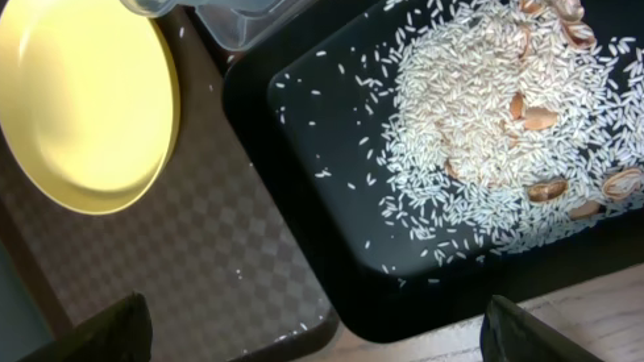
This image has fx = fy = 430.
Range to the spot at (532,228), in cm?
24.4 cm
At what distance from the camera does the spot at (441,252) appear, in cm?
26.5 cm
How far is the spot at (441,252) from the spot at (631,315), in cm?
10.5 cm
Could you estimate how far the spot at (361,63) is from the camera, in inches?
10.1 in
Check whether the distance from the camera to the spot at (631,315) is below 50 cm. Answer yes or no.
Yes
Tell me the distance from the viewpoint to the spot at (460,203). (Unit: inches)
10.0 in
